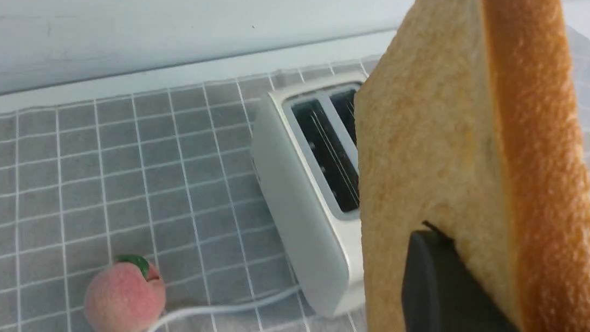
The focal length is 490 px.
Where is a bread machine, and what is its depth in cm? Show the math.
Location: (298, 213)
Endpoints: (307, 301), (308, 81)
Apparent size = √((308 - 307)² + (301 - 81)²) = 220 px
Physical size ≈ 22.5 cm
Depth = focal length · physical size / apparent size = 490 · 22.5 / 220 = 50.1 cm
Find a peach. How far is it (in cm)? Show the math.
Location: (125, 296)
Endpoints: (85, 293), (165, 293)
Apparent size = 165 - 85 = 80 px
Physical size ≈ 7.5 cm
Depth = focal length · physical size / apparent size = 490 · 7.5 / 80 = 45.9 cm
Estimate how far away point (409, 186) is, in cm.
13.5
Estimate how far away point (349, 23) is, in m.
0.75
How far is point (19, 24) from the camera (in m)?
0.58
